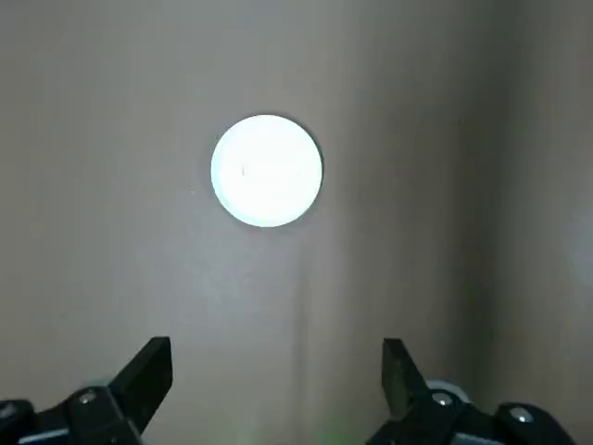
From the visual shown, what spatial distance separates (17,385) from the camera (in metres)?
0.671

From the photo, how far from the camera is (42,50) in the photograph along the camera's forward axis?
1.940 ft

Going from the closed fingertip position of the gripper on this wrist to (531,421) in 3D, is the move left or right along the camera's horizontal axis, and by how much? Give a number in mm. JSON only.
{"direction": "right", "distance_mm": 65}

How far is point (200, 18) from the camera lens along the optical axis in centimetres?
58.6

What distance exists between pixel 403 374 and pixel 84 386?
754mm

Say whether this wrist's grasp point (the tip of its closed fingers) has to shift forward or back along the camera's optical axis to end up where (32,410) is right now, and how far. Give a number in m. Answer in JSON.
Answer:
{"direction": "back", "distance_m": 0.054}

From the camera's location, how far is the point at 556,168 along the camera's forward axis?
2.040ft

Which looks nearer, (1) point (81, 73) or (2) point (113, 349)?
(1) point (81, 73)

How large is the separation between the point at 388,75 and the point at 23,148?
63.5 cm

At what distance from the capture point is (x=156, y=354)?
0.127 m

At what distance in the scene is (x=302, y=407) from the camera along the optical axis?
2.231 ft

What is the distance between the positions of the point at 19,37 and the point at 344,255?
652 millimetres

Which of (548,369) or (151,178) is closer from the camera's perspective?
(151,178)

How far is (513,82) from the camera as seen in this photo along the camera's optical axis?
1.975 feet

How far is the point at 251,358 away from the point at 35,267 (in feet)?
1.387

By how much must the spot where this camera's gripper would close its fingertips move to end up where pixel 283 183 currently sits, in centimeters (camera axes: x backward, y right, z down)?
(-46.2, -1.6, -12.7)

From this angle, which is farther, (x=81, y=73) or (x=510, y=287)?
(x=510, y=287)

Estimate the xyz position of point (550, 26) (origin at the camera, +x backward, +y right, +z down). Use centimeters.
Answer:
(-59.0, 41.8, -33.3)

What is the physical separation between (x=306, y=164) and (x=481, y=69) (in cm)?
33.4

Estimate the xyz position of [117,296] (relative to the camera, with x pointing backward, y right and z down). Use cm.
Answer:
(-64.9, -32.8, 12.5)

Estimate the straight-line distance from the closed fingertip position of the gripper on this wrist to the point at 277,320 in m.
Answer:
0.515

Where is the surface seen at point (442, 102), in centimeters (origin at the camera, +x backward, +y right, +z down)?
(-60.6, 24.5, -21.2)

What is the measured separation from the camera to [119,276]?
64.4cm

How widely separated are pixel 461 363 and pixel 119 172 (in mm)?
709

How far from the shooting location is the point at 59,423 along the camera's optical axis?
0.302 ft
